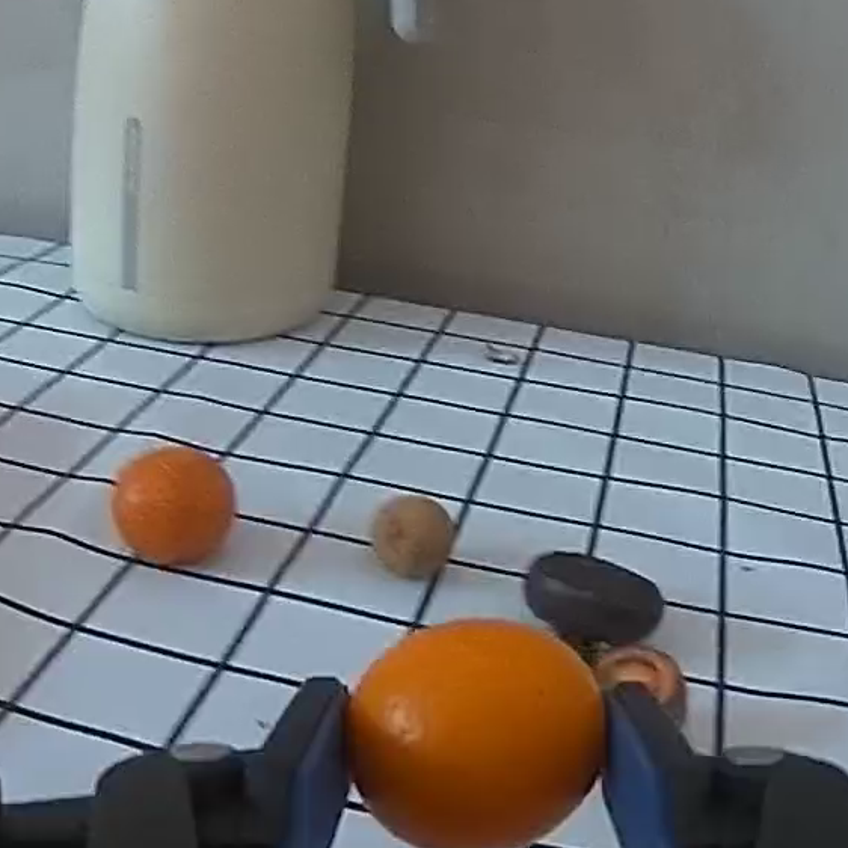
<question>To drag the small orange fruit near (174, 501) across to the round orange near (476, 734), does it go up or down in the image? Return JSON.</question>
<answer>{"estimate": "down"}</answer>
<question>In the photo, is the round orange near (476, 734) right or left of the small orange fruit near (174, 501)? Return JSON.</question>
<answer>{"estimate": "right"}</answer>
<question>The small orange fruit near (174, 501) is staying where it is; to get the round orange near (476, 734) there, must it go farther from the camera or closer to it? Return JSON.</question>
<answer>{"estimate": "farther"}</answer>
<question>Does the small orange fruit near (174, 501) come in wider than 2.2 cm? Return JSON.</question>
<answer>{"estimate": true}</answer>
